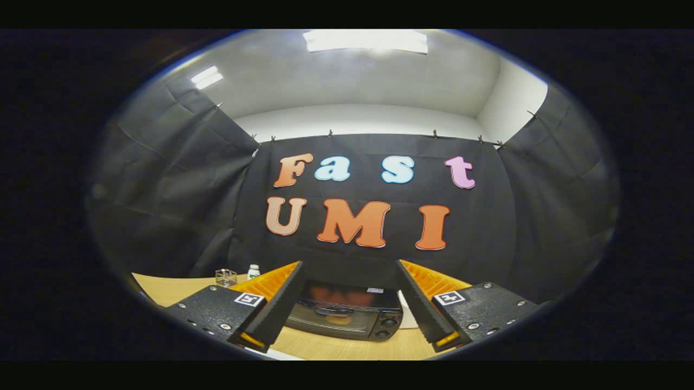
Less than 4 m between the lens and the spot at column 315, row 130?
Yes.

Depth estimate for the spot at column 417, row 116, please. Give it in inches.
It's 80.7 in away.

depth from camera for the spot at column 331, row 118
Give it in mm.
Looks like 2098 mm.

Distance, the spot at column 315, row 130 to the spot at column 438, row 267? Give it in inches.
Best guess: 82.5 in.

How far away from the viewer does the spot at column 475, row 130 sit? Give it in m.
It's 1.904 m away.

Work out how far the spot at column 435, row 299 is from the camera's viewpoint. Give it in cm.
I'd say 7.0 cm.

